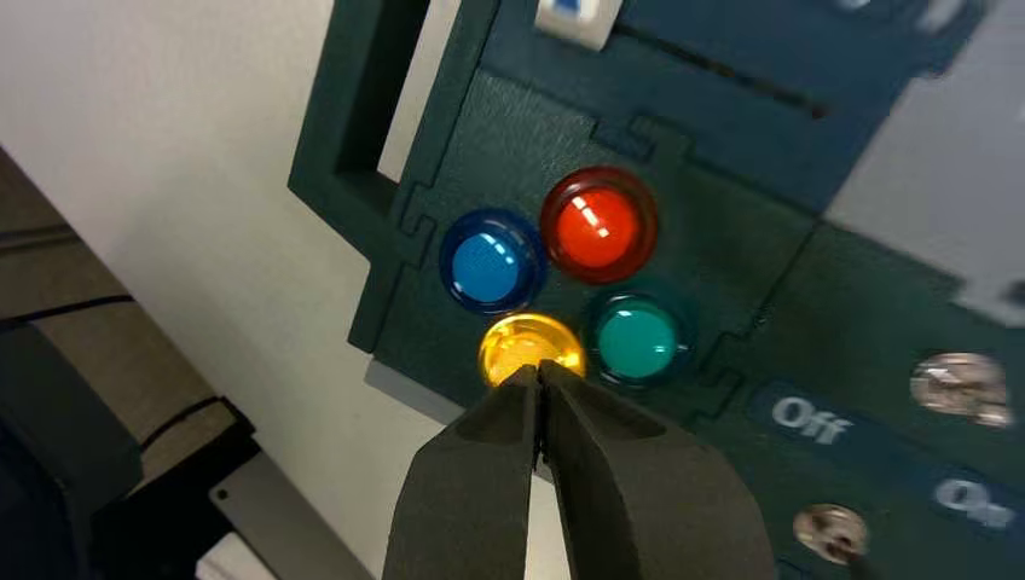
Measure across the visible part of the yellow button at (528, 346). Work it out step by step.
Physical size: about 3.2 cm
Endpoints: (478, 352), (579, 341)
Size in the image = sqrt((579 - 478)^2 + (352 - 341)^2) = 102 px
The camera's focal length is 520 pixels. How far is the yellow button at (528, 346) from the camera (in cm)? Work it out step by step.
Distance from the camera = focal length * physical size / size in the image = 520 * 3.2 / 102 = 16.3 cm
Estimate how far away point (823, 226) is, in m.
0.13
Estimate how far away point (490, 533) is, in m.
0.07
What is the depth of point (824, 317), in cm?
13.6
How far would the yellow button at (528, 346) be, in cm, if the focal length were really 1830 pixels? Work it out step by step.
Distance from the camera = focal length * physical size / size in the image = 1830 * 3.2 / 102 = 57.4 cm
